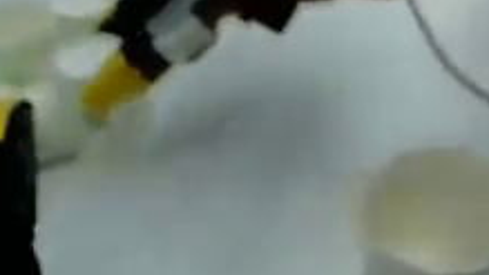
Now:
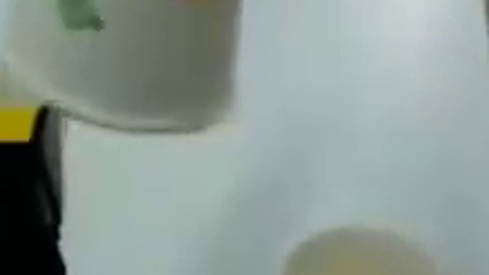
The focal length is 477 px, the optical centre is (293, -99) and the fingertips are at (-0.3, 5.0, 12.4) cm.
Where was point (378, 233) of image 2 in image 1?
[452, 152]
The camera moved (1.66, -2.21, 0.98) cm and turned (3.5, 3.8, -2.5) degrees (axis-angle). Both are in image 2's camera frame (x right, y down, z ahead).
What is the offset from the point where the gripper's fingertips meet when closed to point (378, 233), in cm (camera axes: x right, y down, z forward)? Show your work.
Same point in image 1: (452, 152)
Lens distortion: too large to triangulate
Estimated depth ≈ 17.8 cm
Right of the camera ≈ 3.9 cm
Down from the camera ≈ 15.2 cm
Offset = (right, down, depth) - fingertips = (3.9, 15.2, 17.8) - (-0.3, 5.0, 12.4) = (4.2, 10.2, 5.4) cm
If I closed now, would that point be between the fingertips? no
